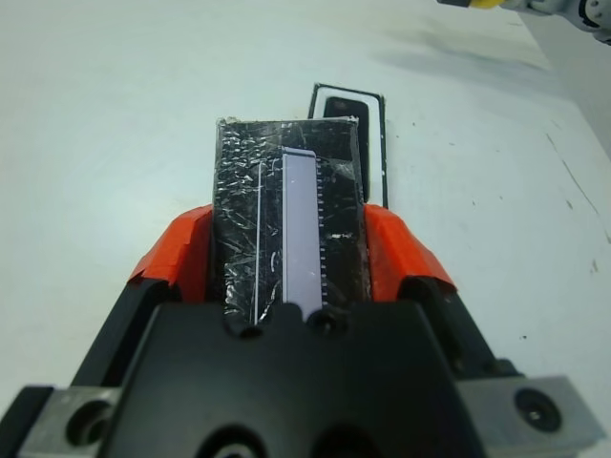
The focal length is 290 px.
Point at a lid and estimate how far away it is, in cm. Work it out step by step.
Location: (285, 218)
Edge pixels: (213, 224), (363, 216)
Apparent span = sqrt((363 - 213)**2 + (224 - 216)**2) = 150 px
Actual span ~ 5.8 cm
Depth = focal length * actual span / apparent span = 290 * 5.8 / 150 = 11.2 cm
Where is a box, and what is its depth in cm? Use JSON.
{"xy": [380, 142], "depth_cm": 16.9}
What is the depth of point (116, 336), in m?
0.063
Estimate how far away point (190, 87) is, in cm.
21.5
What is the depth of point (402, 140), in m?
0.203
